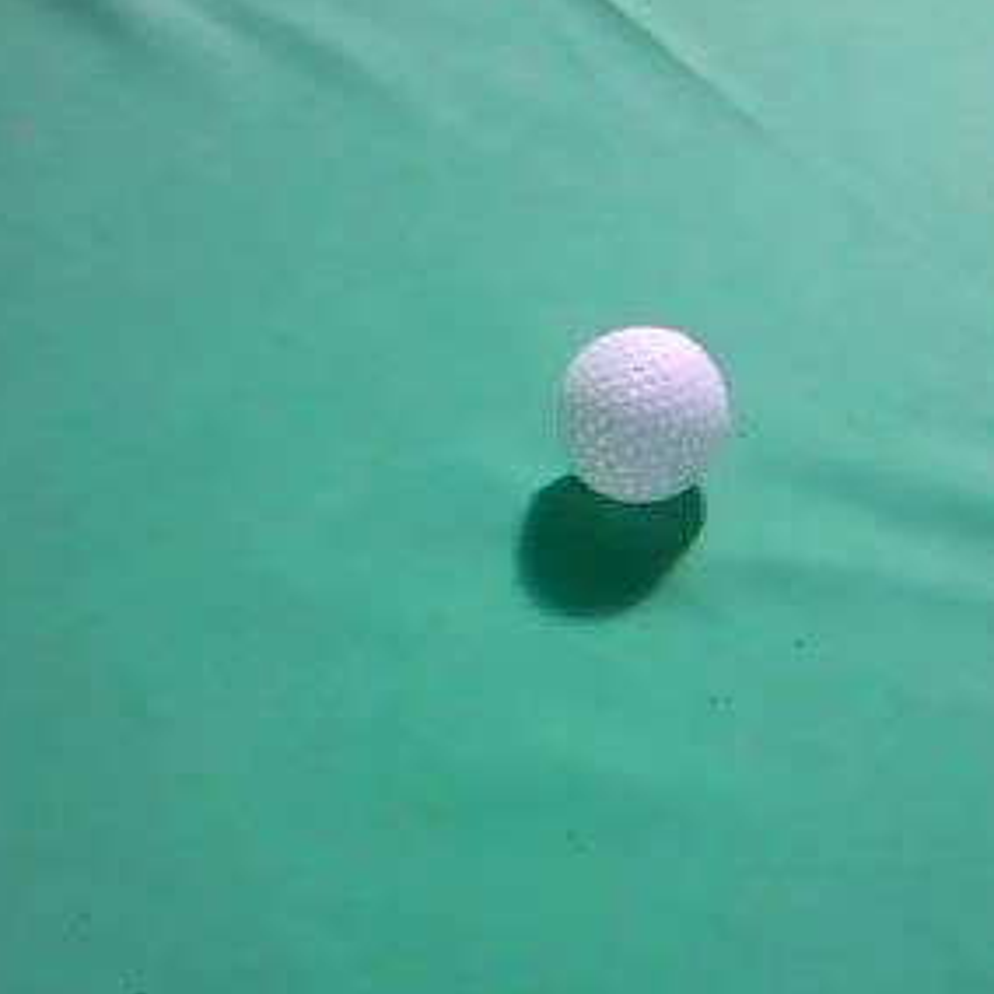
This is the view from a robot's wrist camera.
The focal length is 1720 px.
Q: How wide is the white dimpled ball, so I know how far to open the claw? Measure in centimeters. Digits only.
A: 3.7
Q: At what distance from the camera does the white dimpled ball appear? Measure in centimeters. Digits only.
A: 37.4
